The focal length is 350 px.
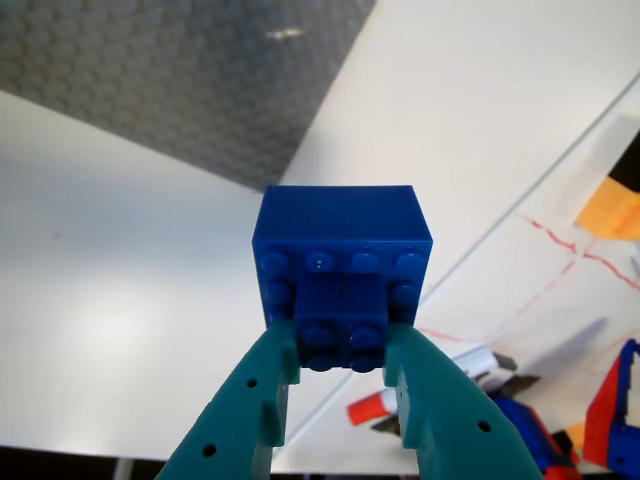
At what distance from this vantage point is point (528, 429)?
299 millimetres

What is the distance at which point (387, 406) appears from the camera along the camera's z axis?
29.1 cm

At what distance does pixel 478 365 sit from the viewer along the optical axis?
28.1 cm
